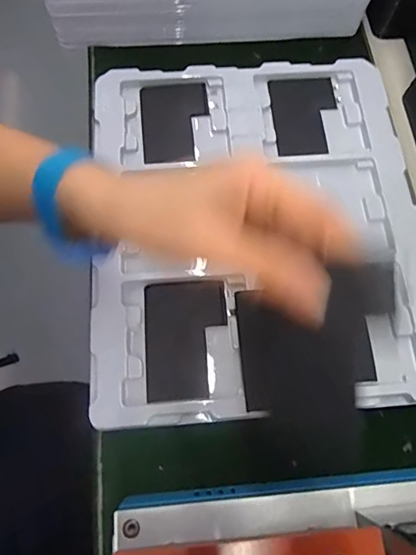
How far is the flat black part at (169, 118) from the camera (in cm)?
46.2
